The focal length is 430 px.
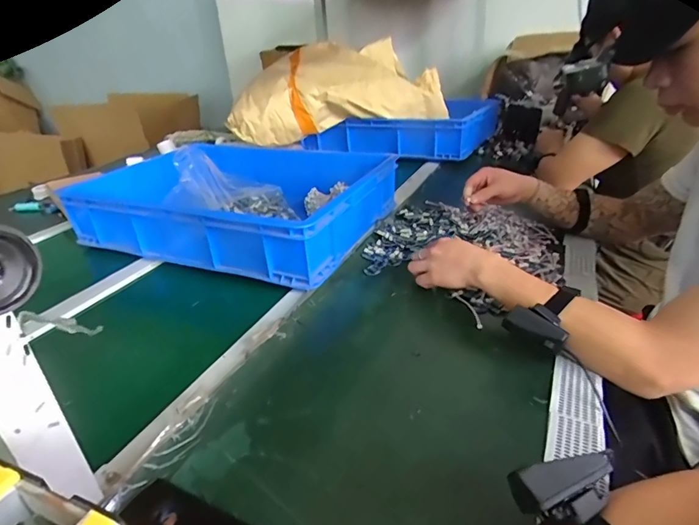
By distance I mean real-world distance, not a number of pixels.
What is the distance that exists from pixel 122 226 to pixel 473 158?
39.68 inches

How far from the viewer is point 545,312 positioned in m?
0.52

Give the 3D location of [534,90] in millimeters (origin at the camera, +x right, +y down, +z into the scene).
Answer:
(728, -680, 1684)

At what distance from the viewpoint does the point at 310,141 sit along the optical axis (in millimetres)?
1445

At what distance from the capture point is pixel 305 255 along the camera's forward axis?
660mm

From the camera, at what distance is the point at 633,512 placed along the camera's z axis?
30.1cm

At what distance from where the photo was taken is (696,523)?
298mm

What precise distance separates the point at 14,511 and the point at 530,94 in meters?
1.88

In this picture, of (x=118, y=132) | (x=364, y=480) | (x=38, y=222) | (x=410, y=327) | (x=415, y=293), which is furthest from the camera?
(x=118, y=132)

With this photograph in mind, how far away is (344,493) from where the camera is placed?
39.6 cm

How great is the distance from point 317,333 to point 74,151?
2.29 meters

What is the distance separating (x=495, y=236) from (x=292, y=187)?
52.9 cm

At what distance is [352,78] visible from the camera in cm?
130.9

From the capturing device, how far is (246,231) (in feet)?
2.21

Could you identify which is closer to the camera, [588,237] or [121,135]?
[588,237]

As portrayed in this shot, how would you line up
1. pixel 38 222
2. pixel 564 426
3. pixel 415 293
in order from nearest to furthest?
pixel 564 426 → pixel 415 293 → pixel 38 222

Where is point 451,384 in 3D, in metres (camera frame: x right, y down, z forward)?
(0.122, 0.147, 0.514)

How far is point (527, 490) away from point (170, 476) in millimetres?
323

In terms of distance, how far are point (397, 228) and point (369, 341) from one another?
0.34 metres

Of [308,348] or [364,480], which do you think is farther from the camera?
[308,348]

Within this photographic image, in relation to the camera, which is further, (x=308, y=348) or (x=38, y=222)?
(x=38, y=222)

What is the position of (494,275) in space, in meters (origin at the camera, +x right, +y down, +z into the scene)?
(0.198, 0.017, 0.583)

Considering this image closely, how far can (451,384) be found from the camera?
1.685 feet
